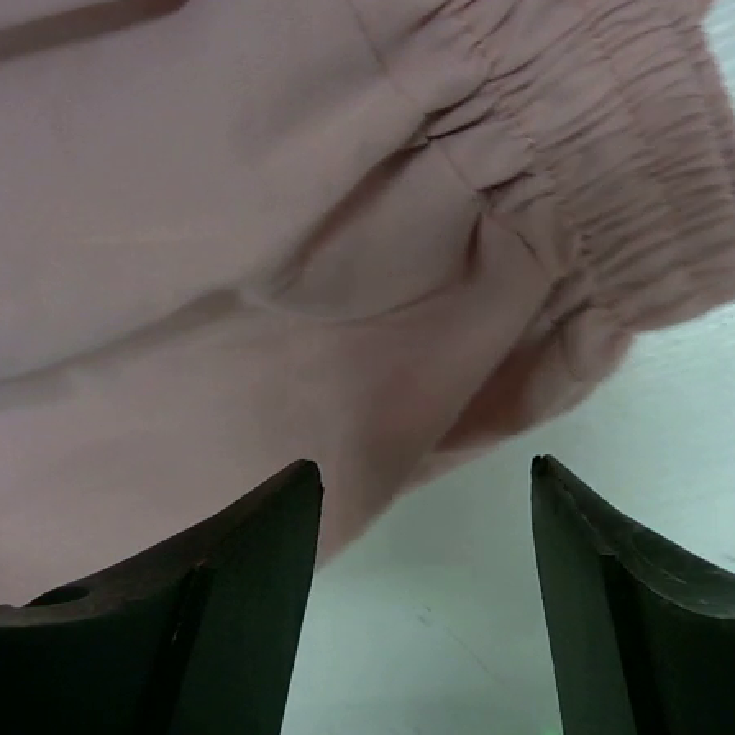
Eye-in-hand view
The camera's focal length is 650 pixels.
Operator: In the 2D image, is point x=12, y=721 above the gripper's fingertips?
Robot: no
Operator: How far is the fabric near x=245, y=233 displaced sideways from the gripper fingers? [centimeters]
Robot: 4.2 cm left
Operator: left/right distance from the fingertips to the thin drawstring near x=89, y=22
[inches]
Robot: 2.9 in left
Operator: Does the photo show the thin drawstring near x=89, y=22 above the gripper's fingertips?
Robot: yes
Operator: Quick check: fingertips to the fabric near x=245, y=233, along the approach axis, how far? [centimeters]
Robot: 4.4 cm
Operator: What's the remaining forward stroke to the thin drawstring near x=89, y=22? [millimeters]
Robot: 72 mm
